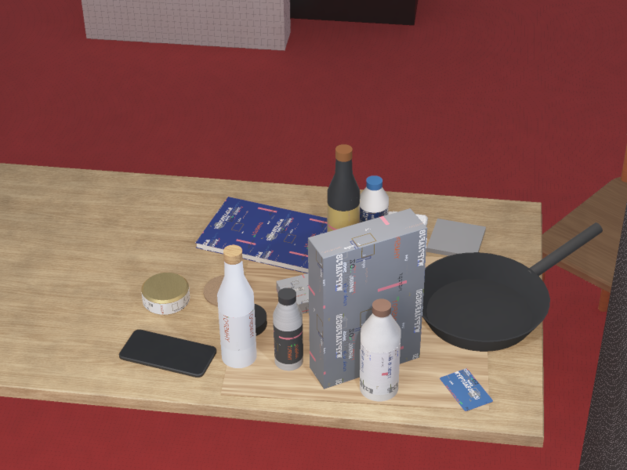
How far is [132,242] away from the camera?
2399 mm

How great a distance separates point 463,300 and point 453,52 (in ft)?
8.83

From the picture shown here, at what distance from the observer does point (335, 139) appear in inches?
170.84

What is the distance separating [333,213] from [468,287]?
0.28 metres

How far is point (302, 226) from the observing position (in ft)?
7.90

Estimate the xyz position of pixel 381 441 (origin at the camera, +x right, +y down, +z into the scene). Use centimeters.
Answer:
(17.5, 53.2, 323.2)

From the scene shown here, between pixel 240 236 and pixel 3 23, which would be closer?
pixel 240 236

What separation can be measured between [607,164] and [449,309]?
214.3 centimetres

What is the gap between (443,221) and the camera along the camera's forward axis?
2.42 metres

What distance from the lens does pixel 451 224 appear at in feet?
7.92

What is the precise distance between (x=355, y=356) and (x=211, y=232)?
1.545 feet

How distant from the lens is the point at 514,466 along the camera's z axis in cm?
316.2

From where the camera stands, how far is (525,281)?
225.4 centimetres

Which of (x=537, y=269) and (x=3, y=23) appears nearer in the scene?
(x=537, y=269)

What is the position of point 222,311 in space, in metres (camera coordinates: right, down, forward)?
(-0.150, 0.125, 2.055)

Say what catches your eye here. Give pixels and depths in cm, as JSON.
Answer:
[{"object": "card", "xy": [465, 389], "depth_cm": 207.6}, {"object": "tile", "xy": [455, 237], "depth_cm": 238.2}]

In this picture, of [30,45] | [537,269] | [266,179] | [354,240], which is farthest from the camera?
[30,45]

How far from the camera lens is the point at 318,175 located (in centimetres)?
417.0
